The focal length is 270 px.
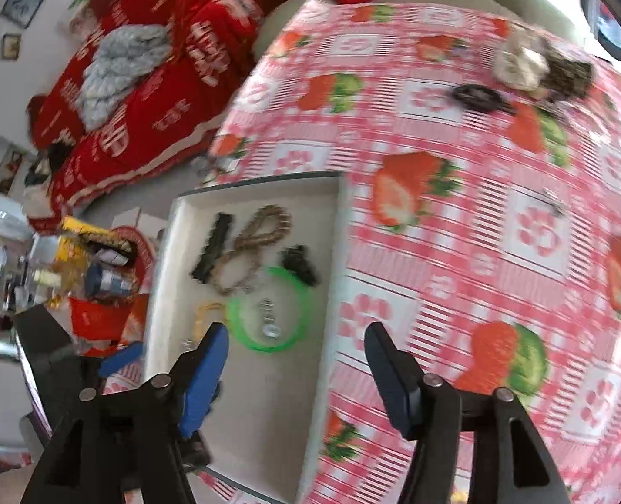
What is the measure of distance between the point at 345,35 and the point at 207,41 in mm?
585

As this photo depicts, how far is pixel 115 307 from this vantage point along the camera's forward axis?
0.532 m

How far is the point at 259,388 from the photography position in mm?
216

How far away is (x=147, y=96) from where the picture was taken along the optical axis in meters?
0.846

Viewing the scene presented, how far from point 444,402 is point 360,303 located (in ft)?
0.491

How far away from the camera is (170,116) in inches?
35.62

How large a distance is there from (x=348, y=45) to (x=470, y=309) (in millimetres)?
389

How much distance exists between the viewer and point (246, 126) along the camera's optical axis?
33.8 cm

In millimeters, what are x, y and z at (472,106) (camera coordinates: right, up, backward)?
(173, 154, -215)

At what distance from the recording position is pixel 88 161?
1077 millimetres

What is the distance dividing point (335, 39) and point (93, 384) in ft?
1.770

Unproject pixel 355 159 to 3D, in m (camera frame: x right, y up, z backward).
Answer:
(0.045, 0.091, -0.252)

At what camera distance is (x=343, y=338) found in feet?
0.683

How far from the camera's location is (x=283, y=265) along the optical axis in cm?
22.8

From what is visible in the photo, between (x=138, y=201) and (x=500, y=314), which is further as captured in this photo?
(x=138, y=201)

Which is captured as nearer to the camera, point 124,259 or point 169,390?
point 169,390

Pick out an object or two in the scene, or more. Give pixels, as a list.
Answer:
- bangle (276, 311)

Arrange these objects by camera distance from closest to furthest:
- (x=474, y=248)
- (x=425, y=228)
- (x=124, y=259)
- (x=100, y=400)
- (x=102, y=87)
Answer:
(x=100, y=400), (x=474, y=248), (x=425, y=228), (x=124, y=259), (x=102, y=87)
